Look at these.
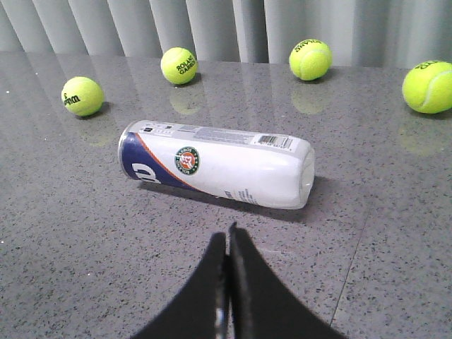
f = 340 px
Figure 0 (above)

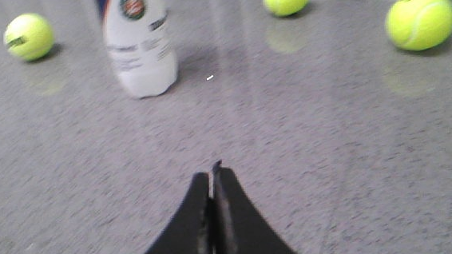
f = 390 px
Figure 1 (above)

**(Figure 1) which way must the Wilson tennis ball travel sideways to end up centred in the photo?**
right

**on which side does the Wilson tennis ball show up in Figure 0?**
left

